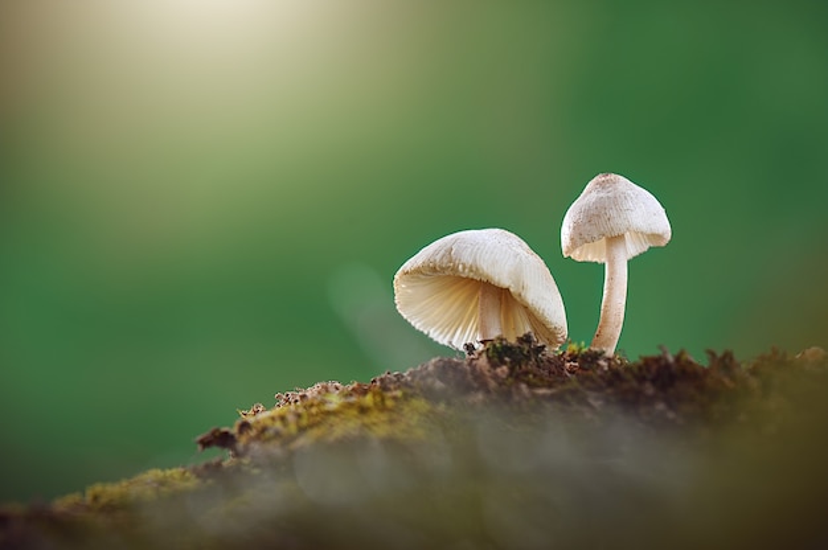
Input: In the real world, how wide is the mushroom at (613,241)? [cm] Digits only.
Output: 1.9
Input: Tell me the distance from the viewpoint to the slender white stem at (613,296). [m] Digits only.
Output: 0.176
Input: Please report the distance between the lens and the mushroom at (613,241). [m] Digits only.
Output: 0.180
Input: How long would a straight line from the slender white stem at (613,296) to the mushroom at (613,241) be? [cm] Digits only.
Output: 1.1
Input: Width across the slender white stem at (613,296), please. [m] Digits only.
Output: 0.004
